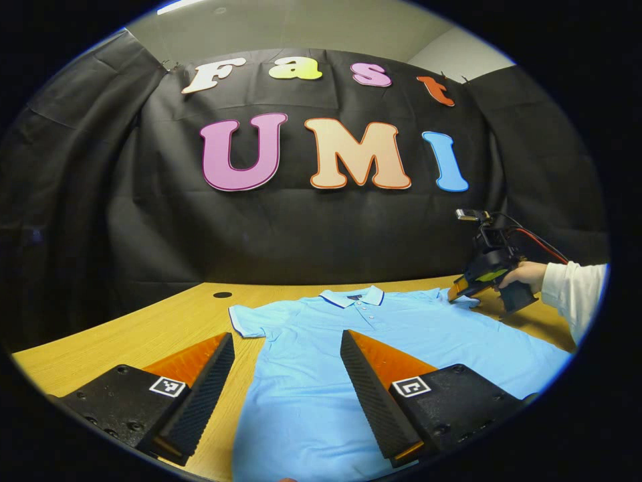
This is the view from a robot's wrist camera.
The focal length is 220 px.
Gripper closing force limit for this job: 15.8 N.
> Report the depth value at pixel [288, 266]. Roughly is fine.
64 centimeters
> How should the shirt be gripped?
Gently, by a sleeve or edge.
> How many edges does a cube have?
A cube has 12 edges.
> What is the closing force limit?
The closing force limit is 15.8 N.
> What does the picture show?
A light blue polo shirt lies spread on a wooden table between gripper jaws, with a second hand-held gripper at its right and colourful letters on a black backdrop.
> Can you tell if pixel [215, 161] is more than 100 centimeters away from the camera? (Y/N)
N
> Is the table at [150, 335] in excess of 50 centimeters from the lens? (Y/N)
N
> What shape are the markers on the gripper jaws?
Square.
